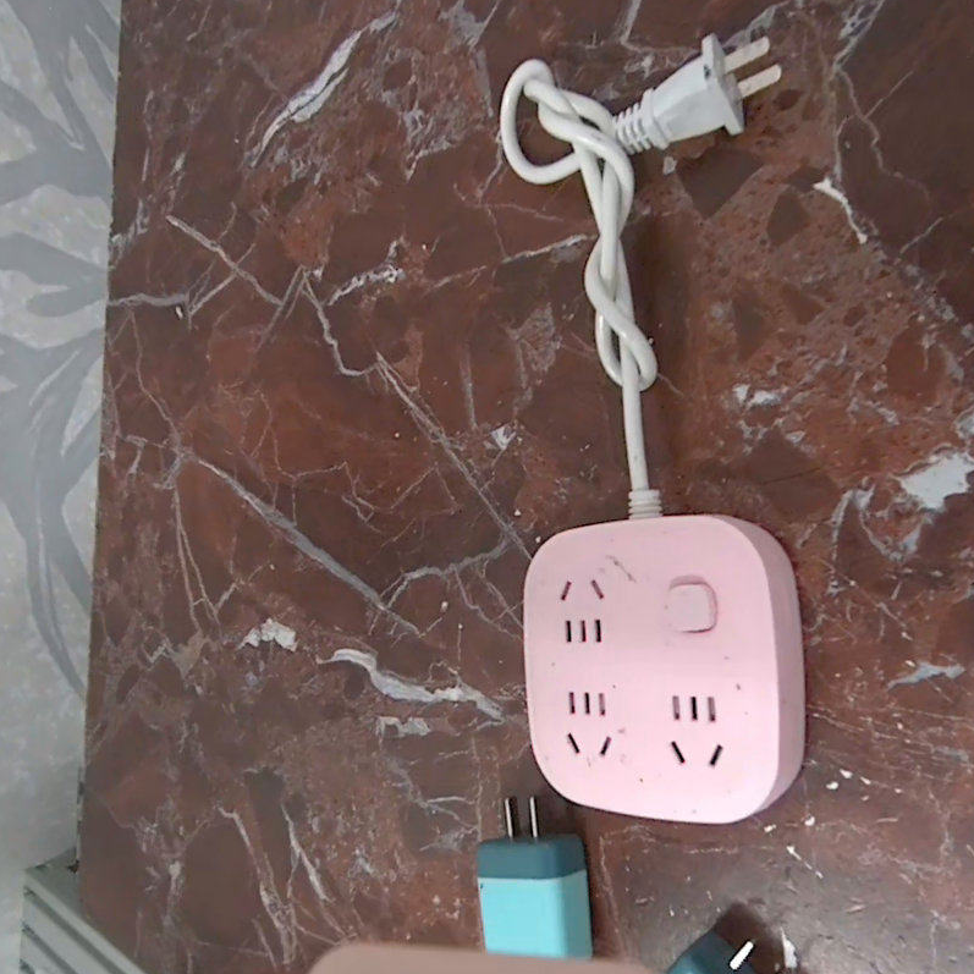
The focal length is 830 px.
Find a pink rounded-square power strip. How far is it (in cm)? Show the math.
Location: (664, 669)
Edges: (525, 677), (801, 665)
Apparent size = sqrt((801 - 525)^2 + (677 - 665)^2) = 276 px
Actual size: about 10.1 cm
Distance = focal length * actual size / apparent size = 830 * 10.1 / 276 = 30.4 cm
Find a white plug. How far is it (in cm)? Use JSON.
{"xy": [697, 104], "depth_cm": 28.5}
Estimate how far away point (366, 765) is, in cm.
42.6
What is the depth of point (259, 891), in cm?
48.4
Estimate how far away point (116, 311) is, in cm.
59.2
